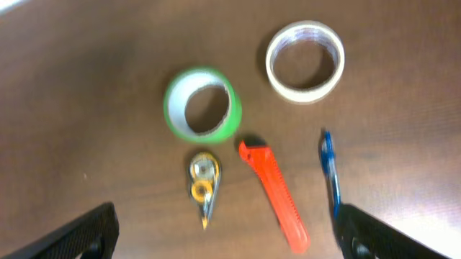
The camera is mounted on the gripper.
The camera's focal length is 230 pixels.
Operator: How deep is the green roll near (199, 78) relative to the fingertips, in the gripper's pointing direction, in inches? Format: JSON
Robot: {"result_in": 9.0}
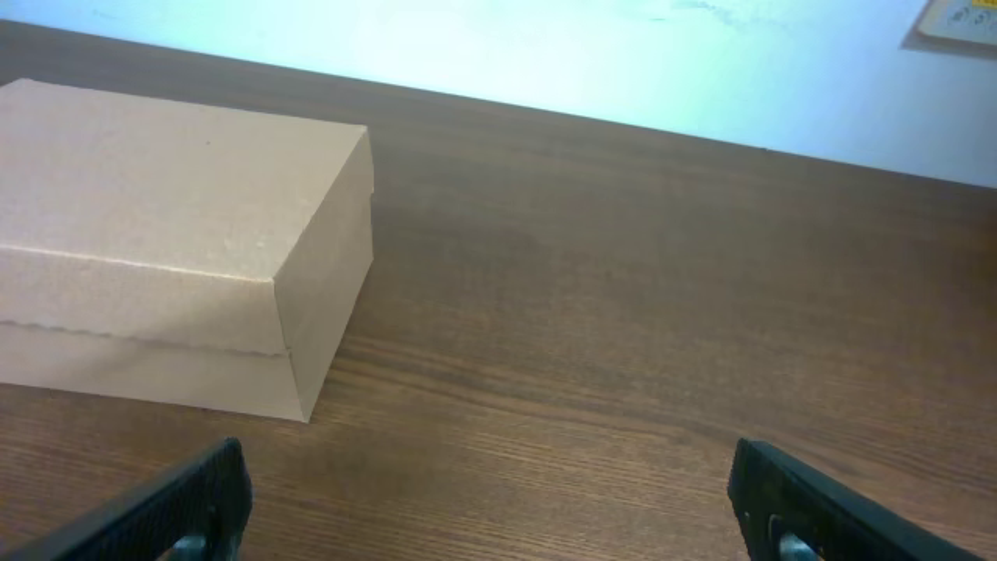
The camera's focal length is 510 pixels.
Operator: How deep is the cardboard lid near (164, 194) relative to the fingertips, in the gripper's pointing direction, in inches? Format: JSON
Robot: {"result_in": 5.7}
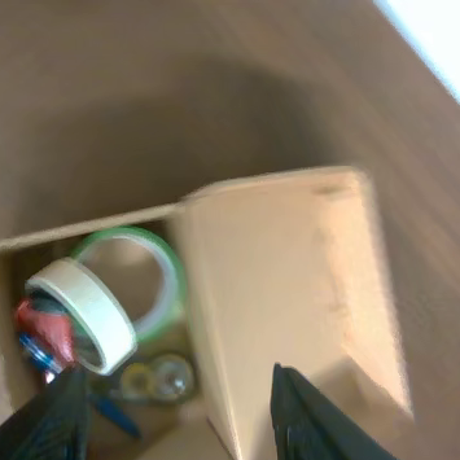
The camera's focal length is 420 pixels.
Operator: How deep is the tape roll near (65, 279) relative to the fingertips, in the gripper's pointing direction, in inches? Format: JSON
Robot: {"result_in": 6.7}
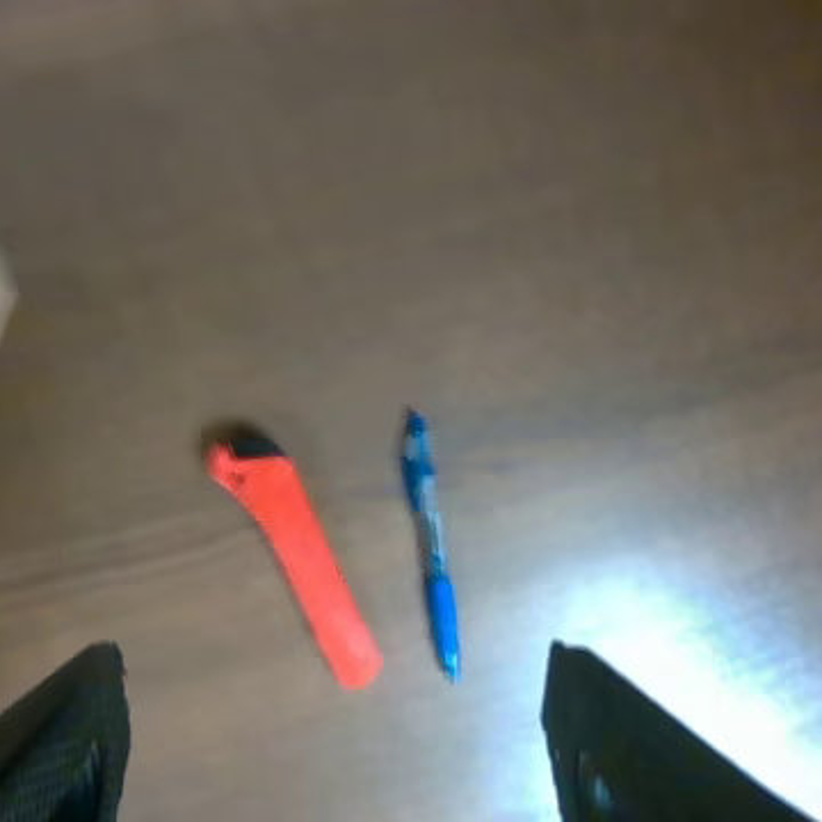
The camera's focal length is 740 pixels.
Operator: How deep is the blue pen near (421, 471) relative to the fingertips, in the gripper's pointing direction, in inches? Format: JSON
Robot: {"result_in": 10.7}
